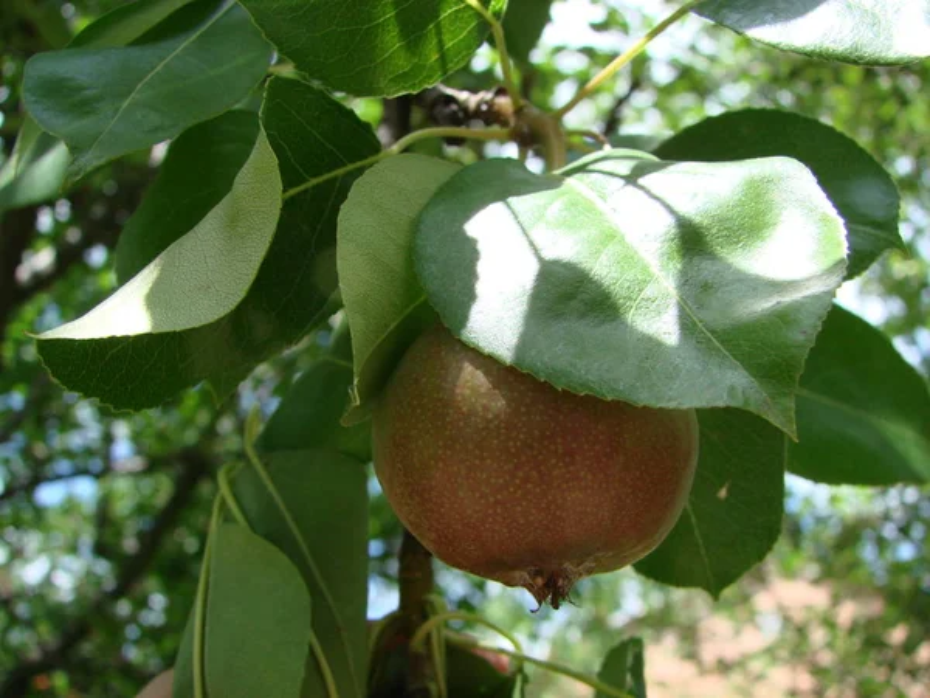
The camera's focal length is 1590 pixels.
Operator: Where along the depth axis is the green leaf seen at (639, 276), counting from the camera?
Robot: About 25.2 cm.
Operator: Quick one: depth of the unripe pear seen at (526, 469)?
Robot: About 26.0 cm.
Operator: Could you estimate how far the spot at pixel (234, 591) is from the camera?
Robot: About 30.9 cm.
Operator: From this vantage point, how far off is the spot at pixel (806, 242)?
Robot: About 25.2 cm.
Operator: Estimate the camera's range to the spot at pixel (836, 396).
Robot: About 37.1 cm.
